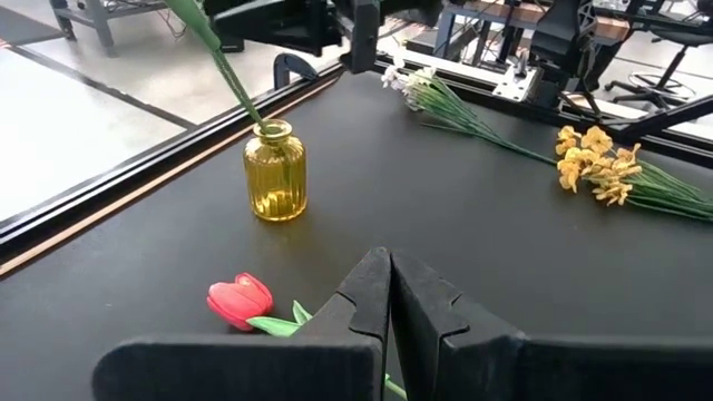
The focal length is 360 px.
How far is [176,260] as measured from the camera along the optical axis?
13.23 inches

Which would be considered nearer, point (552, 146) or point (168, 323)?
point (168, 323)

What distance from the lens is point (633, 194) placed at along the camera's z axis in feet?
1.506

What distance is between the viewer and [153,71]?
109.78 inches

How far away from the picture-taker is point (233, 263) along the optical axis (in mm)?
338

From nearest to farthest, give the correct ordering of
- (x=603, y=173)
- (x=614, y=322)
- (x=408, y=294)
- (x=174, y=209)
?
(x=408, y=294), (x=614, y=322), (x=174, y=209), (x=603, y=173)

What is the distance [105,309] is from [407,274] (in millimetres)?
309

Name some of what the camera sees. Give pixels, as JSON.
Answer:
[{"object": "yellow glass vase", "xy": [274, 173]}]

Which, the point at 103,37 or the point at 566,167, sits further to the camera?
the point at 103,37

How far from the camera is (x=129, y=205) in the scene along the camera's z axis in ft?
1.265

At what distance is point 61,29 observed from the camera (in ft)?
10.190

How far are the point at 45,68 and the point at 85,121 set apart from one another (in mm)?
1003

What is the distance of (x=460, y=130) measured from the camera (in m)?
0.570

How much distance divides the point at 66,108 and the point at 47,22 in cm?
175.1

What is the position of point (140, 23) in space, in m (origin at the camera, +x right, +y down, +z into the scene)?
(-2.177, -1.798, 3.573)

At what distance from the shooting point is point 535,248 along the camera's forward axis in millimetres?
384

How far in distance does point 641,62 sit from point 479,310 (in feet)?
14.223

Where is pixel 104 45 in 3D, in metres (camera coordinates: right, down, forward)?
(-2.063, -1.286, 2.896)
